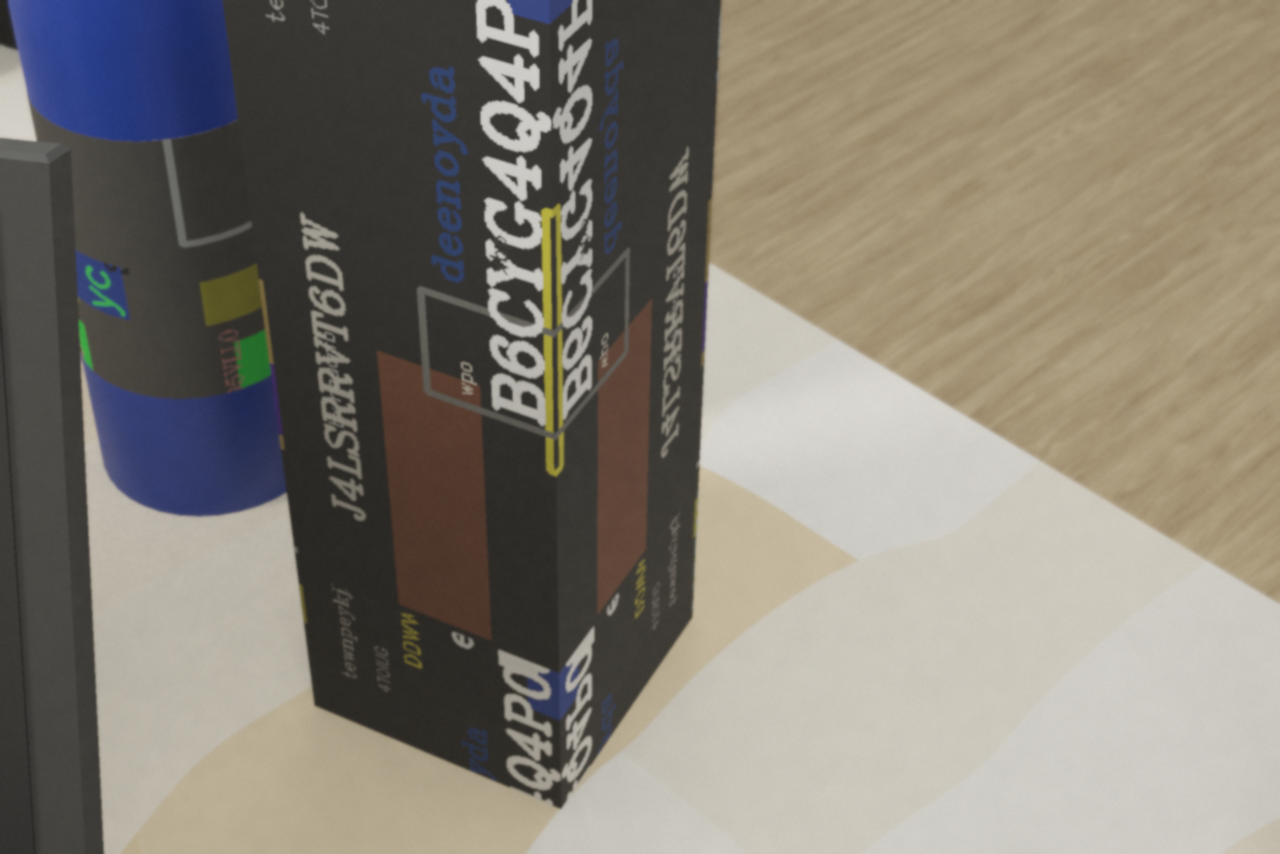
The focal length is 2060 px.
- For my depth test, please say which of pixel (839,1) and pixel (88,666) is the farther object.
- Pixel (839,1)
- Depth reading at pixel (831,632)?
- 50.8 centimetres
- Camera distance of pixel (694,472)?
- 47.5 centimetres
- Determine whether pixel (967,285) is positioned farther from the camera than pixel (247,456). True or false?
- True
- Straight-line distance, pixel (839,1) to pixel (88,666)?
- 217.6 centimetres
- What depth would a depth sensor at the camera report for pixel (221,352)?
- 50.4 centimetres
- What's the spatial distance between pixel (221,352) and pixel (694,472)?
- 12.2 centimetres
